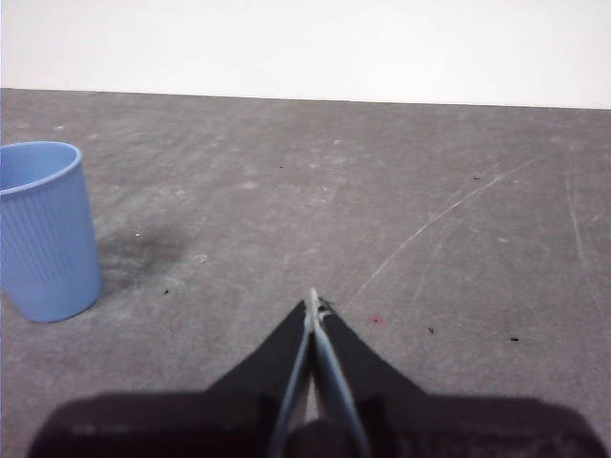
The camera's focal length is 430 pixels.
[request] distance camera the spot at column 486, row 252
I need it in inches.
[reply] 14.2 in
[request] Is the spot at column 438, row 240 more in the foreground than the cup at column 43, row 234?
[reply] no
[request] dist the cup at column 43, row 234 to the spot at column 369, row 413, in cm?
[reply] 26.1 cm
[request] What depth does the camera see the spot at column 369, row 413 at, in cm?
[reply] 6.6 cm
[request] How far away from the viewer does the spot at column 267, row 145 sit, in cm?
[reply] 57.8 cm
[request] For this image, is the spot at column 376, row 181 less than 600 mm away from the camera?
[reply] yes
